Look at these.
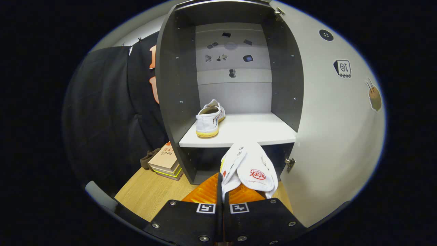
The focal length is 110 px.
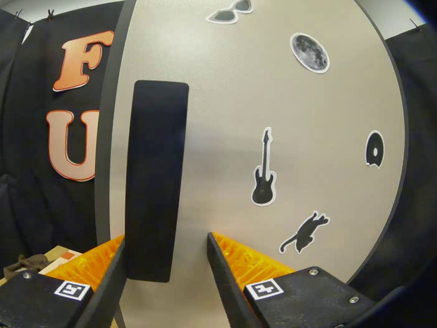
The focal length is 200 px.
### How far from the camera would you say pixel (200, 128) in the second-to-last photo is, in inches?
about 12.3 inches

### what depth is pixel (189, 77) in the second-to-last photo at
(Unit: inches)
about 15.1 inches

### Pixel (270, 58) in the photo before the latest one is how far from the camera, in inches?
about 15.6 inches

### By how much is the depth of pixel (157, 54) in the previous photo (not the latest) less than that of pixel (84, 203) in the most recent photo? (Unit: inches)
21.7 inches

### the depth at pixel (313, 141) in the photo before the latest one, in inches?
about 7.4 inches

